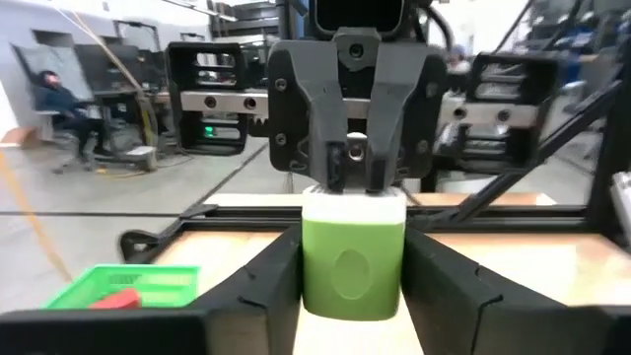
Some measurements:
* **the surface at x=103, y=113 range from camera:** 156 in
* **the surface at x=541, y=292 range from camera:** 15 in
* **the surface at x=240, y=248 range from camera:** 21 in
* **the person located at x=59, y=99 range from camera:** 149 in
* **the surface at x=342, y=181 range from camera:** 4 in
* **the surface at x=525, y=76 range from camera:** 6 in
